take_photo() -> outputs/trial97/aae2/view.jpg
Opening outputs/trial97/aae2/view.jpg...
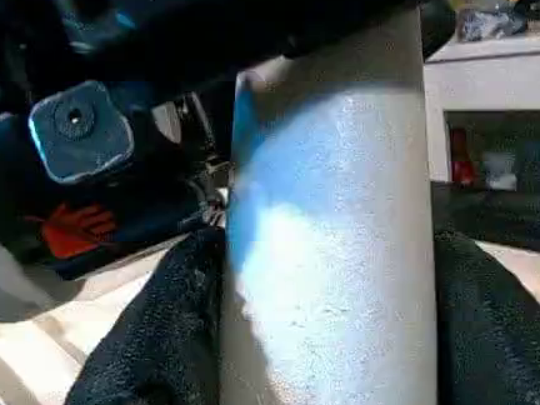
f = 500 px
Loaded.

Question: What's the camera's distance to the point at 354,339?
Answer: ~7.7 centimeters.

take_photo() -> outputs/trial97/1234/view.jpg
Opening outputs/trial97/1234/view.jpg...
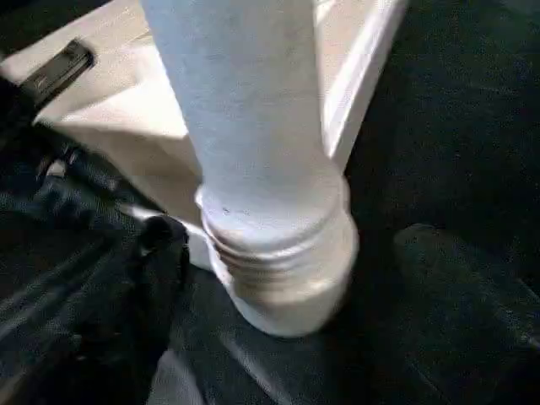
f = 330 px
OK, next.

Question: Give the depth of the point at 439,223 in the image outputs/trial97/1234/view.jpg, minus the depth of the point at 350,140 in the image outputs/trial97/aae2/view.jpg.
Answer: 8.0 centimeters.

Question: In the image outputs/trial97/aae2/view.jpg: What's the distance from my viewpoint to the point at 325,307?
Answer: ~7.9 centimeters.

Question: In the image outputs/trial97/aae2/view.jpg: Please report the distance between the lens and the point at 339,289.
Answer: ~7.9 centimeters.

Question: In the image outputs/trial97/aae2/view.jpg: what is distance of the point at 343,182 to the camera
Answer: ~8.4 centimeters.

